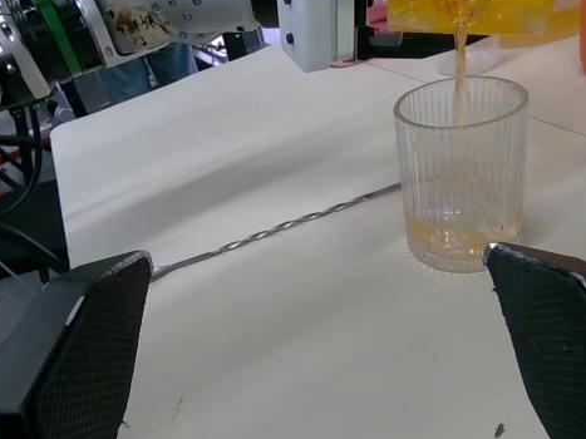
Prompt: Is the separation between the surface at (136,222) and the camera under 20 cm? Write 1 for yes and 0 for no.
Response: 0

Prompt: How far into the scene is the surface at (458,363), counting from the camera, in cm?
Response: 23.9

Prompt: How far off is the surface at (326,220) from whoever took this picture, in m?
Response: 0.359

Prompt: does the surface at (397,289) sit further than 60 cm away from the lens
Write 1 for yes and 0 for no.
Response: 0

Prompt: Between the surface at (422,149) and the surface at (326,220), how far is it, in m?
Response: 0.114

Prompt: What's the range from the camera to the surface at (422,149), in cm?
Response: 26.0

